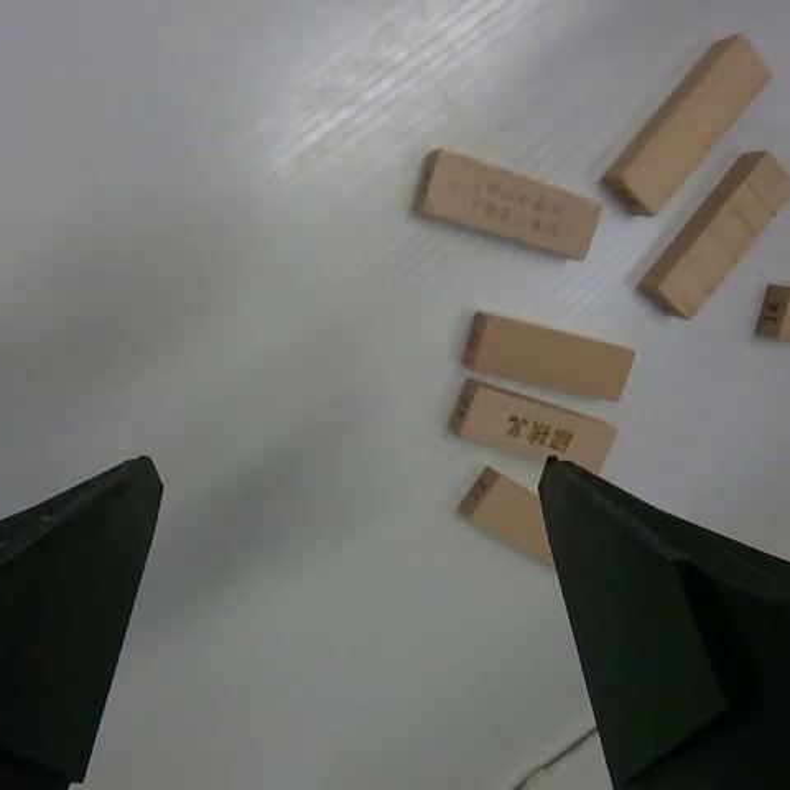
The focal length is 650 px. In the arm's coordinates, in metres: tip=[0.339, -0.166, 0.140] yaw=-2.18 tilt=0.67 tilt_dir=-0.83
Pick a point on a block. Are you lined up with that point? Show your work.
Block: at (724, 81)
Where the gripper would land, going straight down: (304, 375)
Error right in the image: about 0.174 m
Error up in the image: about 0.119 m
Image right, in the arm's axes = (cos(yaw), sin(yaw)) = (cos(-2.18), sin(-2.18)) = (-0.572, -0.820)
Image up, in the arm's axes = (-sin(yaw), cos(yaw)) = (0.820, -0.572)
Move = error right * image right + error up * image up = 0.174 * (-0.572, -0.820) + 0.119 * (0.820, -0.572) = (-0.002, -0.211) m
Goal = tip + move = (0.339, -0.166) + (-0.002, -0.211) = (0.337, -0.377) m
Length of the move = sqrt((-0.002)^2 + (-0.211)^2) = 0.211 m
Lined up (within 0.02 m)? 0.211 >= 0.02, so no
